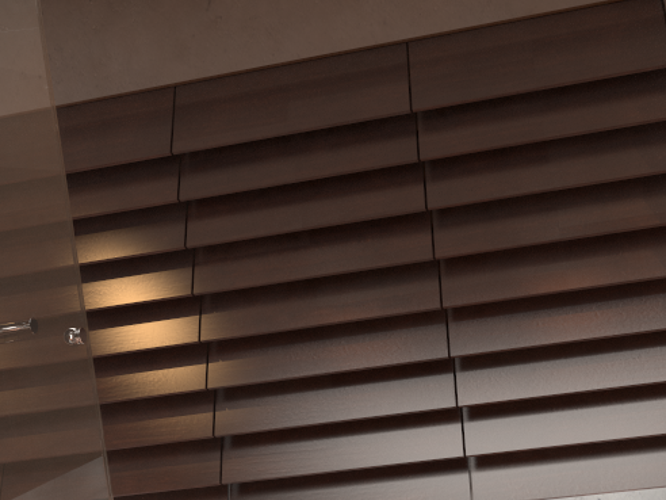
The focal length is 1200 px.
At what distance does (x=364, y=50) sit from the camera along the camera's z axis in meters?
4.76

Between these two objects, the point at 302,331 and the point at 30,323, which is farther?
the point at 302,331

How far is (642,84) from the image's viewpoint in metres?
4.43

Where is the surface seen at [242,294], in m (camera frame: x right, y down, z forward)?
(-0.36, 0.18, 4.83)

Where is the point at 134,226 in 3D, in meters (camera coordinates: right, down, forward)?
(-0.81, -0.09, 4.90)

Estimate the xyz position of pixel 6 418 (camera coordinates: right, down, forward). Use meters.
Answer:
(-0.75, 0.39, 2.78)

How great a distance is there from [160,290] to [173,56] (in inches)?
37.3

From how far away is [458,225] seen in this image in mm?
4591

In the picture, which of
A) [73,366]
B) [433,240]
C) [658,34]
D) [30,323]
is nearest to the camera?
[30,323]

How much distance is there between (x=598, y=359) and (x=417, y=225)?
850 millimetres

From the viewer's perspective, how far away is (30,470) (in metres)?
2.86

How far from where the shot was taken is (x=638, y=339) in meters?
4.48

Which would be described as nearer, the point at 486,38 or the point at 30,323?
the point at 30,323

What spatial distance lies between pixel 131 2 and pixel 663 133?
2178 mm

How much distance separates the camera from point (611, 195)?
4.47m

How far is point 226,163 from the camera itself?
15.8 feet

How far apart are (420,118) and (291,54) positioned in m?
0.57

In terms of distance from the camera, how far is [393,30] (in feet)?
15.2

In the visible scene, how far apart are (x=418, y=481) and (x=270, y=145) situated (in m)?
1.44

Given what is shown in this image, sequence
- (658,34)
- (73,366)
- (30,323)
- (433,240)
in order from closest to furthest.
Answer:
1. (30,323)
2. (73,366)
3. (658,34)
4. (433,240)

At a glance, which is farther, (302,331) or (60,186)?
(302,331)

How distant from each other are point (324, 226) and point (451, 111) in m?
0.66

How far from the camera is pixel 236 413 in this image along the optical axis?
189 inches
